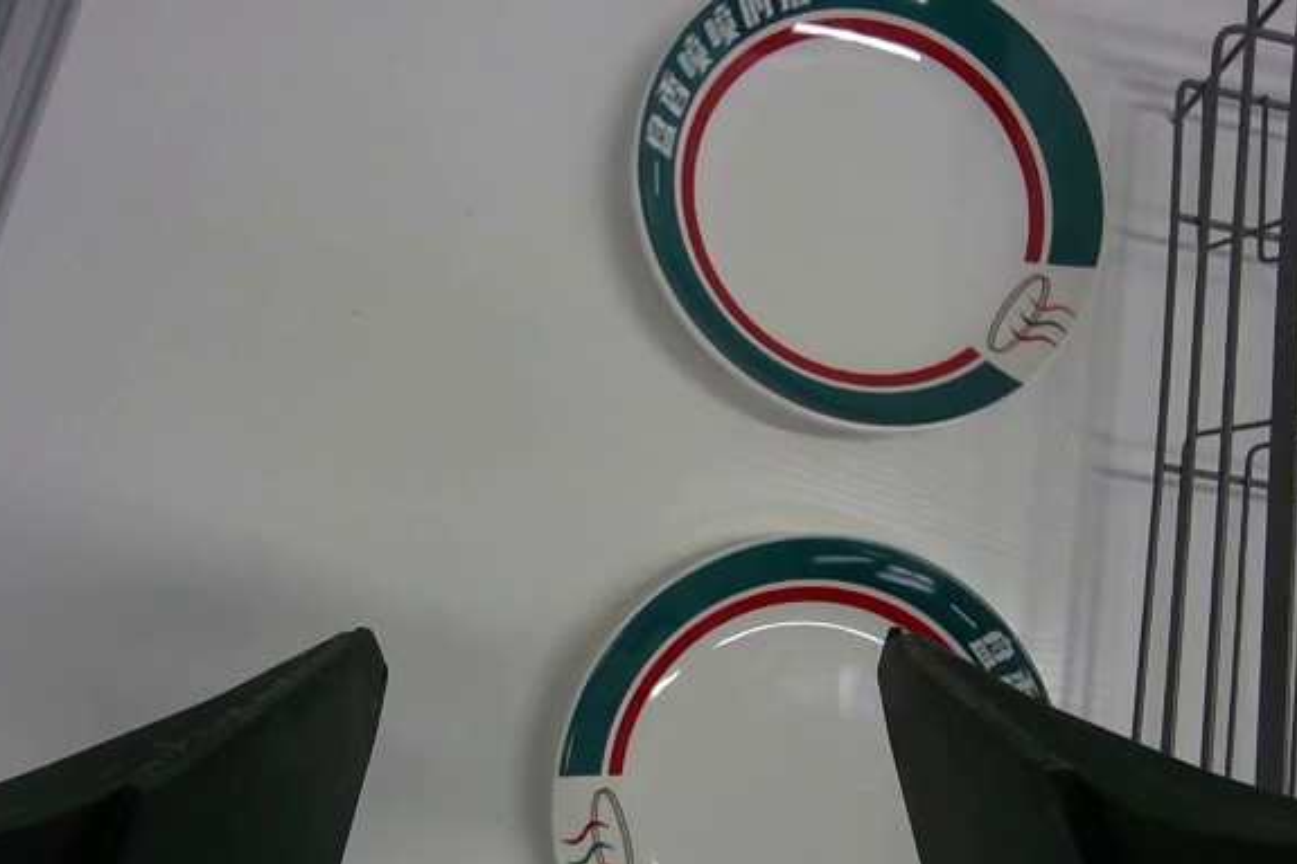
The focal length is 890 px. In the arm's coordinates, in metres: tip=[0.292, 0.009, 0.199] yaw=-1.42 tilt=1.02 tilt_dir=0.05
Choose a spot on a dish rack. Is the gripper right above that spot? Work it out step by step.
Dish rack: at (1257, 689)
Going straight down, the gripper lands at: (569, 662)
Offset right in the image ~ 0.293 m
Offset up in the image ~ -0.015 m
Image right, in the arm's axes = (cos(yaw), sin(yaw)) = (cos(-1.42), sin(-1.42)) = (0.150, -0.989)
Image up, in the arm's axes = (-sin(yaw), cos(yaw)) = (0.989, 0.150)
Move = offset right * image right + offset up * image up = 0.293 * (0.150, -0.989) + (-0.015) * (0.989, 0.150) = (0.029, -0.292) m
Goal = tip + move = (0.292, 0.009) + (0.029, -0.292) = (0.321, -0.283) m
Length of the move = sqrt(0.029**2 + (-0.292)**2) = 0.293 m
Lined up (within 0.02 m)? 0.293 >= 0.02, so no
